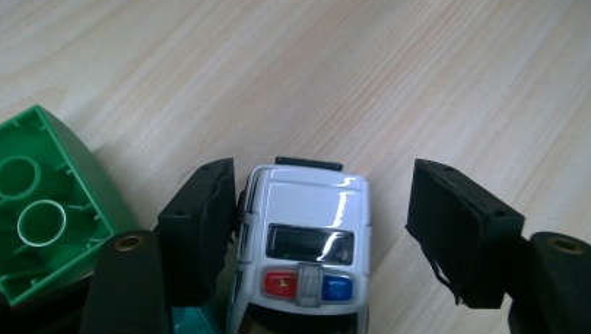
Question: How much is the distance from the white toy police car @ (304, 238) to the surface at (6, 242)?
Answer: 8.5 cm

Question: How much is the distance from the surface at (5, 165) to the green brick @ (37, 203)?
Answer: 1.6 cm

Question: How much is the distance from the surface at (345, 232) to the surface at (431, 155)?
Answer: 6.7 cm

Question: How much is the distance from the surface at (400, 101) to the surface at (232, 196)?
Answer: 8.0 cm

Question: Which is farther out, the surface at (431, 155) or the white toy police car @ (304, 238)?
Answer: the surface at (431, 155)

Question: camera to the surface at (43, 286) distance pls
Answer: 8.5 cm

